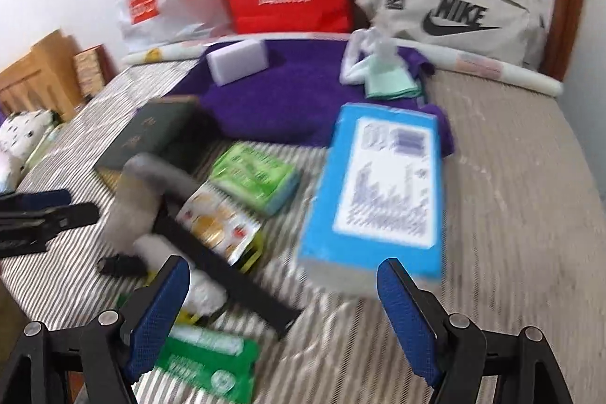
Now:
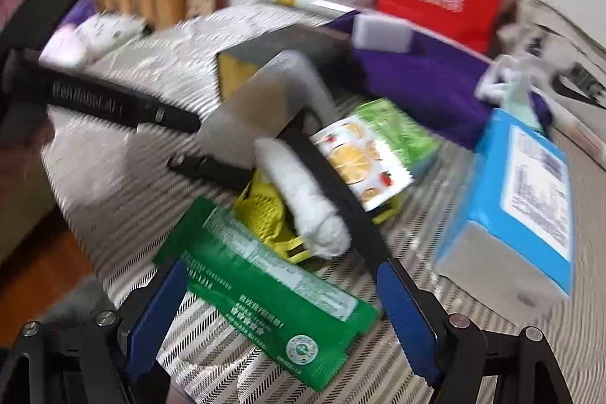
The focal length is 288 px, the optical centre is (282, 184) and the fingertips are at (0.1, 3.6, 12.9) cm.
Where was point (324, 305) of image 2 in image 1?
[219, 349]
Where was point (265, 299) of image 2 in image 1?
[185, 354]
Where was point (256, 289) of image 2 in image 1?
[177, 349]
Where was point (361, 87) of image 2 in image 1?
[222, 133]
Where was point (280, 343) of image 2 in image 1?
[207, 380]
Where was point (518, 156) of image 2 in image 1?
[362, 156]
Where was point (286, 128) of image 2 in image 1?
[157, 217]
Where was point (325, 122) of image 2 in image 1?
[184, 199]
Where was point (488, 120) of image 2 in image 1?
[335, 124]
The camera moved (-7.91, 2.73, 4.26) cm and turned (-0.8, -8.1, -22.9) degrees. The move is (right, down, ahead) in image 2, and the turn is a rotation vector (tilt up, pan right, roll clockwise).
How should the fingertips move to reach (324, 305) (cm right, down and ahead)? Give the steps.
Same point in image 1: (219, 349)
Lens distortion: too large to triangulate
Depth by eye ≈ 13.6 cm
Right of the camera ≈ 2.1 cm
Down from the camera ≈ 6.1 cm
Offset = (right, down, depth) − fingertips = (2.1, 6.1, 13.6) − (0.1, 3.6, 12.9) = (2.0, 2.5, 0.7) cm
Between the fingers? no
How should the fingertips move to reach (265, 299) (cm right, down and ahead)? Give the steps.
Same point in image 1: (185, 354)
Lens distortion: too large to triangulate
Depth by eye ≈ 14.4 cm
Right of the camera ≈ -0.9 cm
Down from the camera ≈ 6.1 cm
Offset = (right, down, depth) − fingertips = (-0.9, 6.1, 14.4) − (0.1, 3.6, 12.9) = (-1.0, 2.5, 1.5) cm
Between the fingers? no
